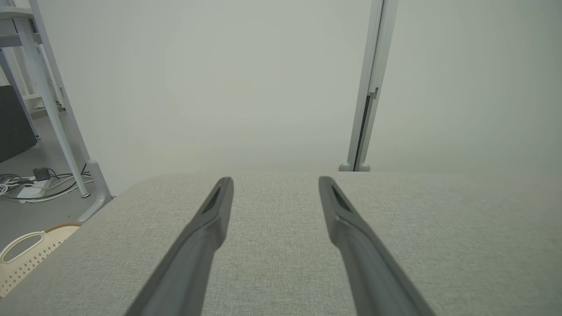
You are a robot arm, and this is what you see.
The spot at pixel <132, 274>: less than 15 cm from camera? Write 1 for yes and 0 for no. 0
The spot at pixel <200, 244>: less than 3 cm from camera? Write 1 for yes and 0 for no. 0
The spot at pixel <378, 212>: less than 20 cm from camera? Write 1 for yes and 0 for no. 0
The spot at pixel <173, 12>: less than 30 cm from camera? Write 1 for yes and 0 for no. 0
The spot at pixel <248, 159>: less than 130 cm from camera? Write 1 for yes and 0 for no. 1
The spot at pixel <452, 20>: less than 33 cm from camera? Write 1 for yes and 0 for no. 0
